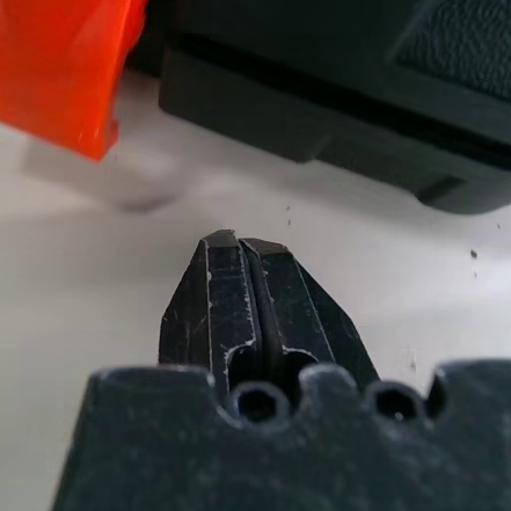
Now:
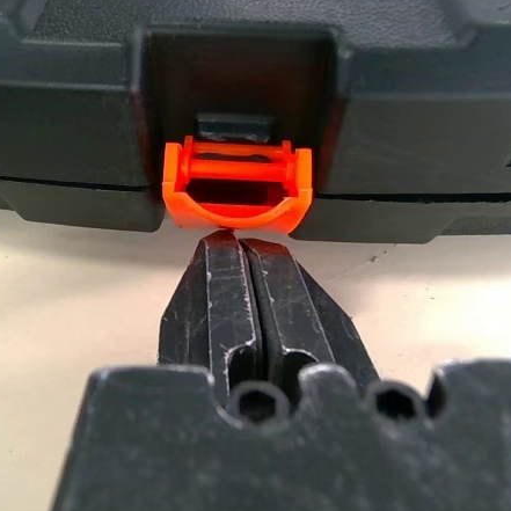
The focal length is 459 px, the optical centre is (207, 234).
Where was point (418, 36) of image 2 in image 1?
out of view
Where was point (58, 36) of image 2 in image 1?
out of view
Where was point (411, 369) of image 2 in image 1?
[334, 266]
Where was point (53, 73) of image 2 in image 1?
out of view
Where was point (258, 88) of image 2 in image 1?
out of view
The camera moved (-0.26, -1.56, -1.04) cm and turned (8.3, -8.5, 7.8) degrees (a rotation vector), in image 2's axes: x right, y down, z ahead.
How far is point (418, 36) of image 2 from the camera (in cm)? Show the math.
In image 1: out of view, so can't triangulate
Estimated depth ≈ 7.4 cm
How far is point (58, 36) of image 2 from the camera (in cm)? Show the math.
In image 1: out of view, so can't triangulate
Estimated depth ≈ 7.6 cm
